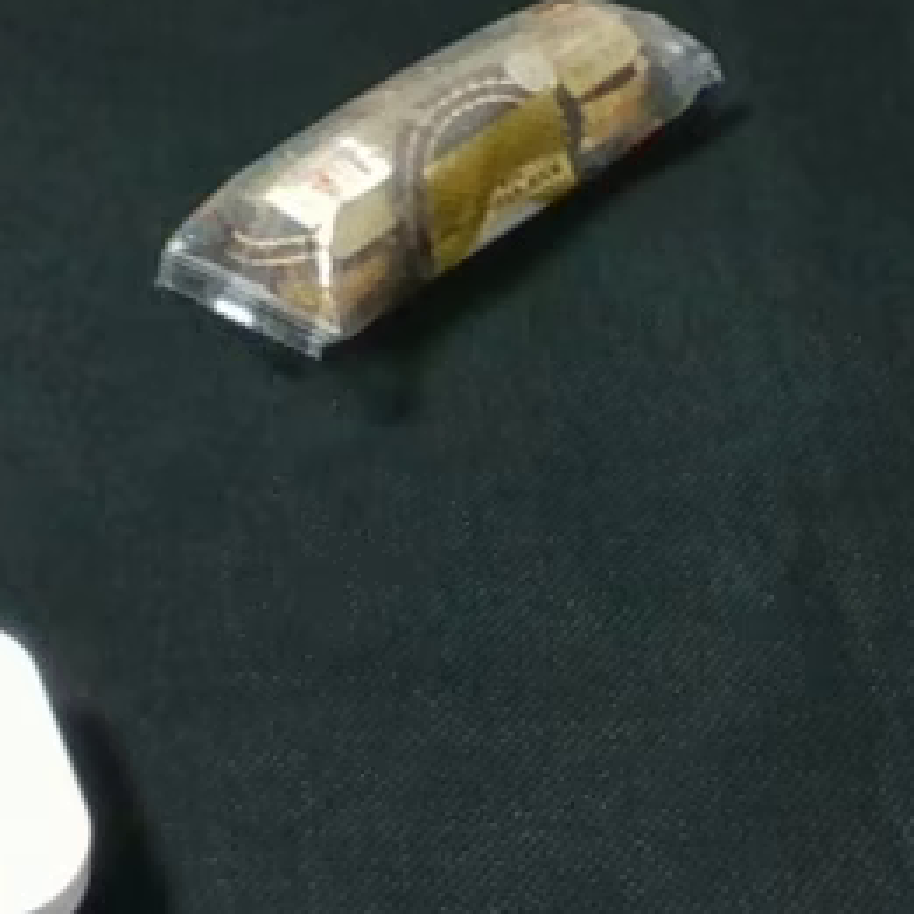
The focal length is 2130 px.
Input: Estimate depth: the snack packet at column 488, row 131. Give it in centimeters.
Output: Around 47.4 cm.
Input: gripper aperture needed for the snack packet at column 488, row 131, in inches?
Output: Around 1.7 in, I'd say.
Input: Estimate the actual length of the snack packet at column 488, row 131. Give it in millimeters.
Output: It's about 125 mm long.
